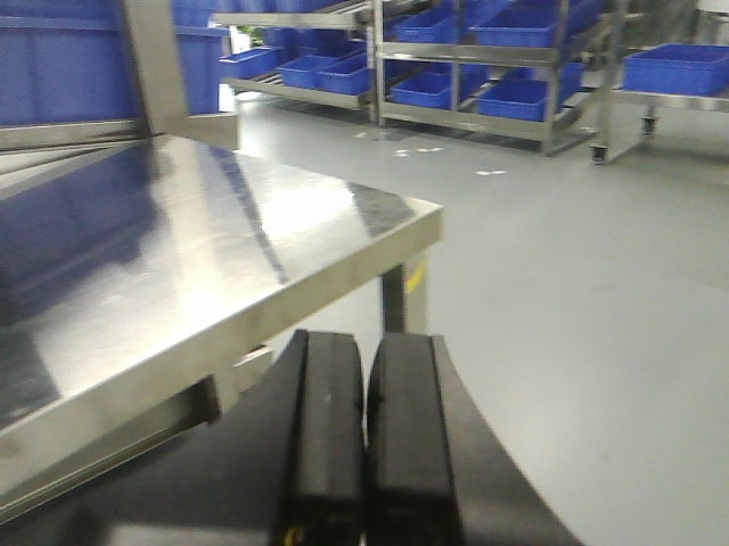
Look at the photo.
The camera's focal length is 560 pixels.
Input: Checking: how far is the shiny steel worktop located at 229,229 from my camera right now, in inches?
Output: about 20.7 in
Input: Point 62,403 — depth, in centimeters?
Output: about 30.6 cm
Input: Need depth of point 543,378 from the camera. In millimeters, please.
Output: about 1535 mm
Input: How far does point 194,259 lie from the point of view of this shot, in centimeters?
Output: about 46.7 cm
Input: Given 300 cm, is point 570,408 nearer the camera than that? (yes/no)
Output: yes
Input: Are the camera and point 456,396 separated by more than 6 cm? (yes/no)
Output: yes
